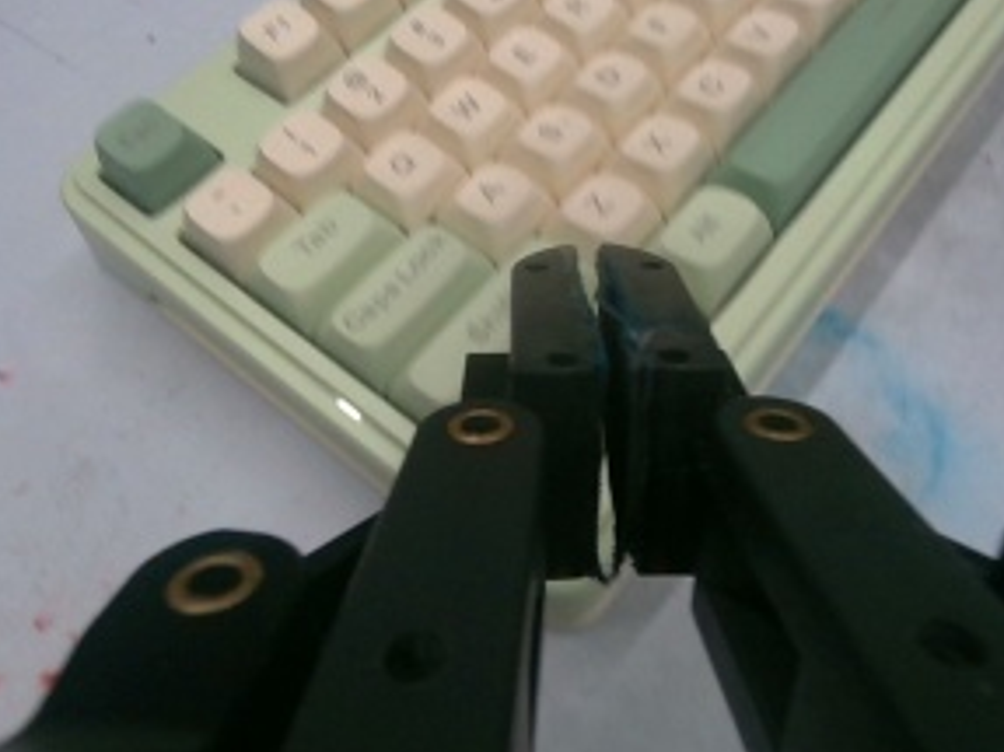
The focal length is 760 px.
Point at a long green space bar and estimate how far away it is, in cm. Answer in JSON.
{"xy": [851, 75], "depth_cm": 15.5}
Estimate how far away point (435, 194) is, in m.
0.150
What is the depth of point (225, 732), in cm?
5.0
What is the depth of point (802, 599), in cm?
6.0
